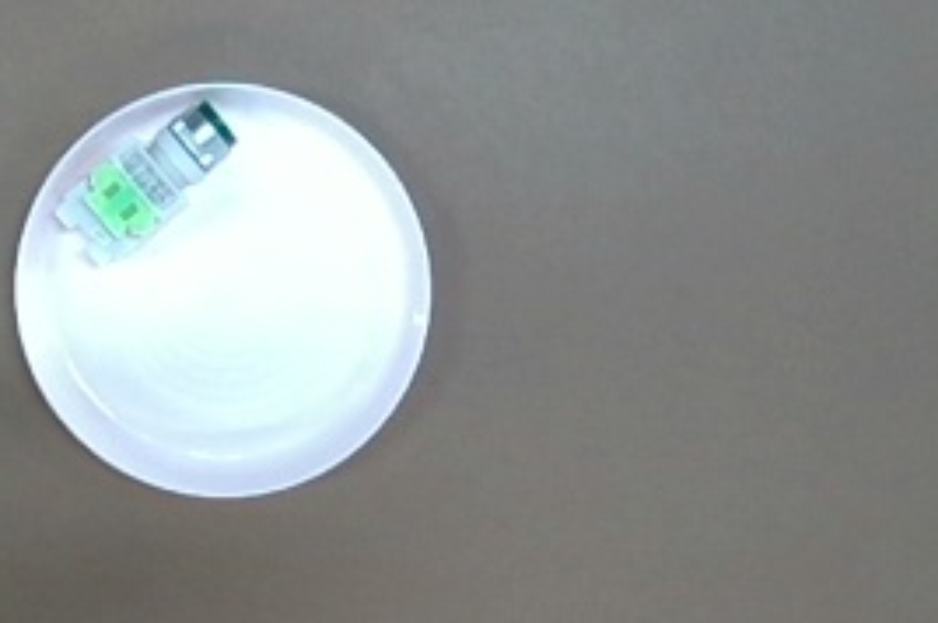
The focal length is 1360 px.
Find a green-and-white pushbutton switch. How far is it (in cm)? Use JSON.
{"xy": [131, 194], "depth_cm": 58.3}
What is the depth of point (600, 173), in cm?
61.6
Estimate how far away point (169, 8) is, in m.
0.60
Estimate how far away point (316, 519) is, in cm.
63.3
